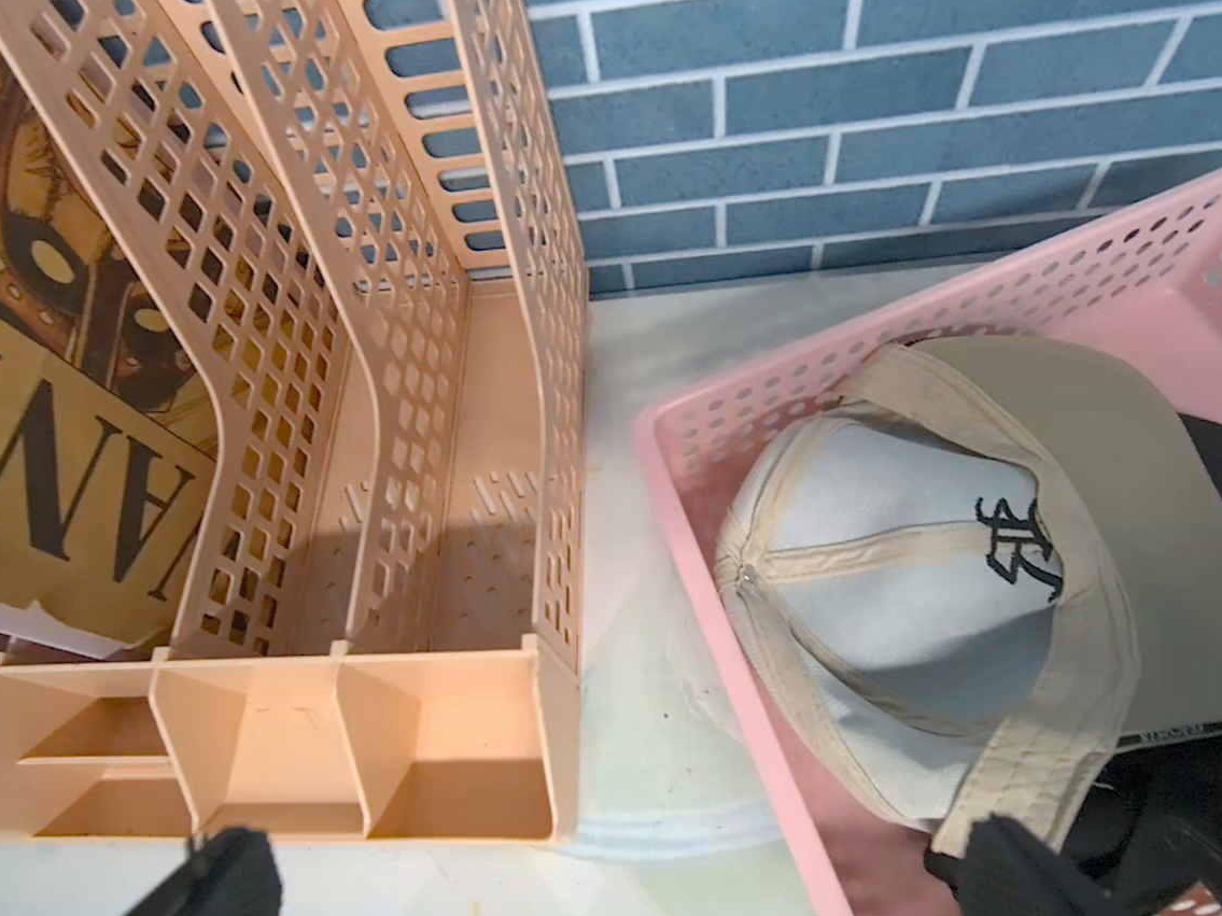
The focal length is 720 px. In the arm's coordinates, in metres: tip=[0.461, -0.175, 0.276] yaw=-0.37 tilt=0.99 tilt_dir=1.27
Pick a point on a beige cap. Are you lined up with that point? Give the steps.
Beige cap: pixel (894, 582)
Where the gripper would land, going straight down: (683, 854)
Gap right in the image ~ 0.098 m
Gap up in the image ~ 0.094 m
Image right, in the arm's axes = (cos(yaw), sin(yaw)) = (cos(-0.37), sin(-0.37)) = (0.932, -0.362)
Image up, in the arm's axes = (-sin(yaw), cos(yaw)) = (0.362, 0.932)
Move = gap right * image right + gap up * image up = 0.098 * (0.932, -0.362) + 0.094 * (0.362, 0.932) = (0.125, 0.052) m
Target = tip + move = (0.461, -0.175) + (0.125, 0.052) = (0.586, -0.123) m
Distance to move = sqrt(0.125**2 + 0.052**2) = 0.135 m
Lined up (within 0.02 m)? 0.135 >= 0.02, so no
